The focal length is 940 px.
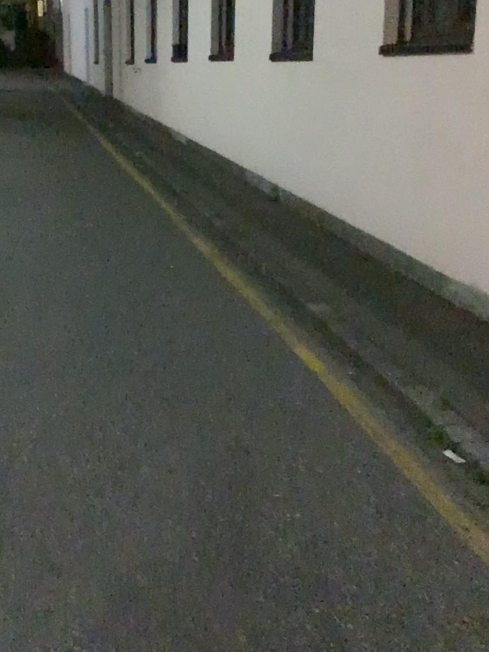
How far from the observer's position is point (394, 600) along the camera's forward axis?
2.53m

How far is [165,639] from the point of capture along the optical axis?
2290mm

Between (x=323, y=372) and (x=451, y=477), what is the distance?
3.36 ft

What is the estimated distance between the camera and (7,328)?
14.7ft

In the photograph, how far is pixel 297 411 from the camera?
3.74 m

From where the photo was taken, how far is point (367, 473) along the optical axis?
3250 mm

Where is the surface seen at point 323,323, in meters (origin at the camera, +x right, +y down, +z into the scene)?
(0.40, -0.01, 4.80)

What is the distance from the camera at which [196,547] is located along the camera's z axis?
270cm

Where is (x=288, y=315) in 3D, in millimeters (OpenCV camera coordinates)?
(229, -60, 4931)

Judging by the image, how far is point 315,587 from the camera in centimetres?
256

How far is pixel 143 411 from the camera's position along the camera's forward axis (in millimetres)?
3643

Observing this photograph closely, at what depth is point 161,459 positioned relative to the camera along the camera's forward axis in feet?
10.6

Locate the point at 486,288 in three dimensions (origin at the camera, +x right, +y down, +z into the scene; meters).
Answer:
(1.20, -0.19, 4.72)
